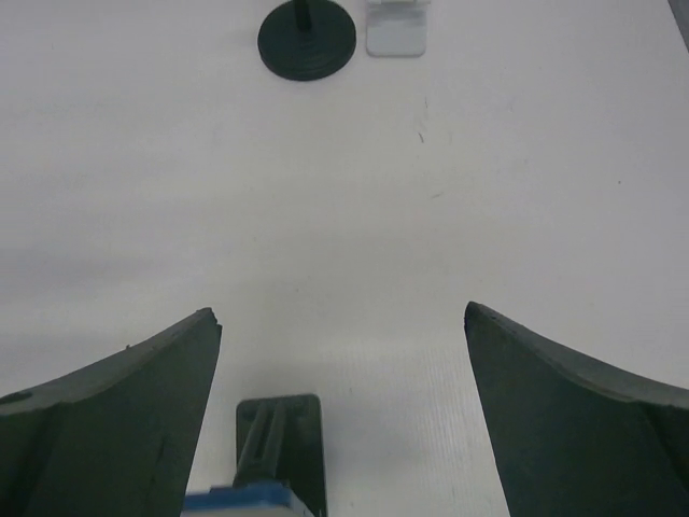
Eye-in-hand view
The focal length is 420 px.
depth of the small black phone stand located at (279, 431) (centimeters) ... 31.6
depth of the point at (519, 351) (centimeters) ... 10.2
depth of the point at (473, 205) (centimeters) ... 40.2
